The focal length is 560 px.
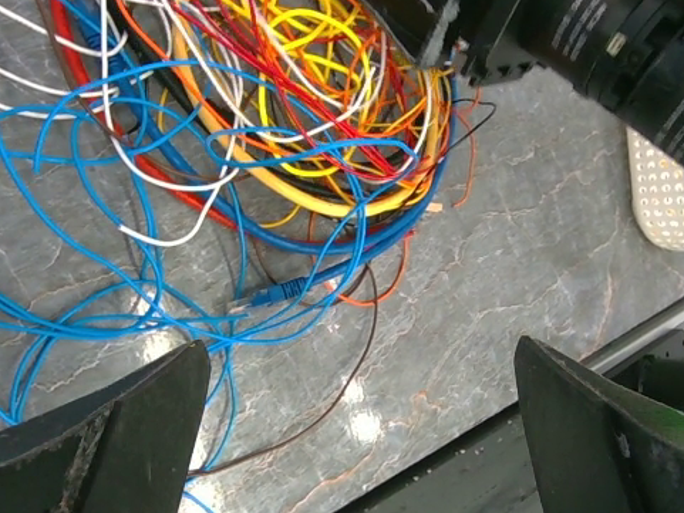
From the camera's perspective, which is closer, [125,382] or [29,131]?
[125,382]

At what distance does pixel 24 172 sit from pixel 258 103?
0.367 feet

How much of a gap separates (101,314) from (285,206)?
109 mm

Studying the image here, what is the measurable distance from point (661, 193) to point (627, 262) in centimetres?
7.0

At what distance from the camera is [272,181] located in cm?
27.2

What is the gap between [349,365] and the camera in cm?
32.4

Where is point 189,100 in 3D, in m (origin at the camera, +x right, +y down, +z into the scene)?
(-0.071, -0.073, 0.266)

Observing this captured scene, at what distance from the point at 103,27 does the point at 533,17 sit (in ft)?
0.59

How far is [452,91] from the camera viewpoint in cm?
37.2

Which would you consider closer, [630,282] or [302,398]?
[302,398]

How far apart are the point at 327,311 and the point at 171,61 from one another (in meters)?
0.15

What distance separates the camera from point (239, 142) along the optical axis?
10.64 inches

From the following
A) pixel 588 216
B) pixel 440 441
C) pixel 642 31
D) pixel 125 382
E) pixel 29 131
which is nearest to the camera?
pixel 125 382

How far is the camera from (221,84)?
0.28m

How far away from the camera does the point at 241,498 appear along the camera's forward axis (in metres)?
0.28

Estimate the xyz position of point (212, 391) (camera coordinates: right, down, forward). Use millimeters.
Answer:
(-61, 64, 263)

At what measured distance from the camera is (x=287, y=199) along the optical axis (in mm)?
306

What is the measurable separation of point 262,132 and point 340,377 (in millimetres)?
143

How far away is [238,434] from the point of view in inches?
11.06

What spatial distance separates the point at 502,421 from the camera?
1.320 feet

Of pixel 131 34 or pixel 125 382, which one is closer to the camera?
pixel 125 382

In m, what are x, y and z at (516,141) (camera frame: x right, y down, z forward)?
(0.138, -0.090, 0.437)

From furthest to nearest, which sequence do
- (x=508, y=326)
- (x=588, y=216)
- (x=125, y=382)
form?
(x=588, y=216)
(x=508, y=326)
(x=125, y=382)
